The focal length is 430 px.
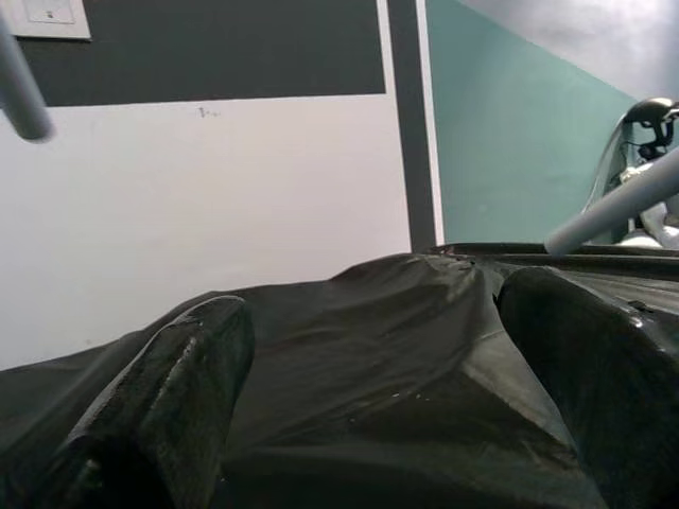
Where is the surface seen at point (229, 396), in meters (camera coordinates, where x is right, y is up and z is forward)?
(-0.023, -0.028, 0.087)

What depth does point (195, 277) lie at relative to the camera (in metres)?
0.56

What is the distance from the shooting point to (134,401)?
61mm

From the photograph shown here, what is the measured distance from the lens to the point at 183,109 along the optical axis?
529 millimetres

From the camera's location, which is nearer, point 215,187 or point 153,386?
point 153,386

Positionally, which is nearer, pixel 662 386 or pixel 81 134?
pixel 662 386

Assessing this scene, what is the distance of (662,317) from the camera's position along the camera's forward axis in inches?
2.72

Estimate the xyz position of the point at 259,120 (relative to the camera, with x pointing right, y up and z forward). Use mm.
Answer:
(-115, 181, 574)

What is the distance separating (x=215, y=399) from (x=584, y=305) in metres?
0.07

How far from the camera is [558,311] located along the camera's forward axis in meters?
0.08

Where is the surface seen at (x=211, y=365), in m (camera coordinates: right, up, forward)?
(-0.024, -0.019, 0.076)

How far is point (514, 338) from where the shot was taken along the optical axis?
99 millimetres

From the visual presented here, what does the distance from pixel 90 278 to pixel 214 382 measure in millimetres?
512

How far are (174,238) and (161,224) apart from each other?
2.3 cm

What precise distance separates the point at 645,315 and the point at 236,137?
1.817 feet

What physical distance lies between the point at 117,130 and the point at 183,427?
525mm

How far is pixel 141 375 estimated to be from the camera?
2.57 inches

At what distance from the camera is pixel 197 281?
0.57m

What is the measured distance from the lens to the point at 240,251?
0.59 metres

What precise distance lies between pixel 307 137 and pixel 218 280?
234 millimetres

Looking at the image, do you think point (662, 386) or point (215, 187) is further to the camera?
point (215, 187)
